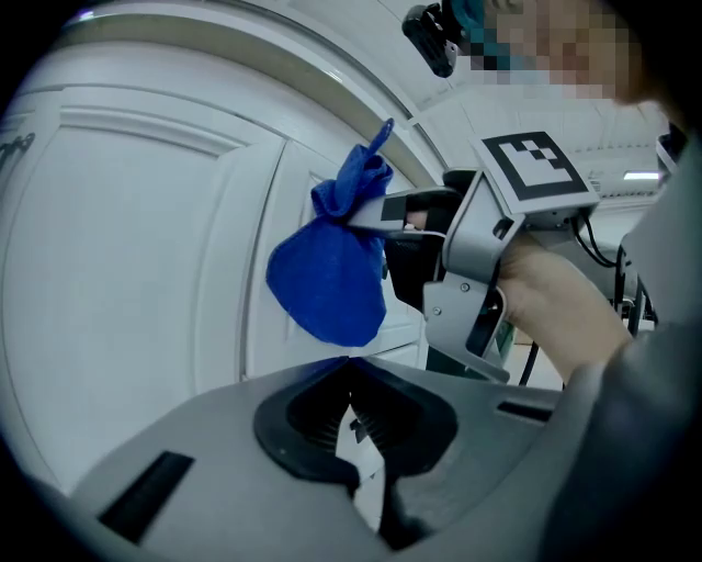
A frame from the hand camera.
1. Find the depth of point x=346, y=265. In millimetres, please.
around 145 mm
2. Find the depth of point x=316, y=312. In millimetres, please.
around 139 mm
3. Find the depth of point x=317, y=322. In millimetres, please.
around 140 mm
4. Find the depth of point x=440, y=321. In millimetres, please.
around 94 mm
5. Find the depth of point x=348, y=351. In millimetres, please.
around 179 mm
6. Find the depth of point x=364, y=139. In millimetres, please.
around 217 mm
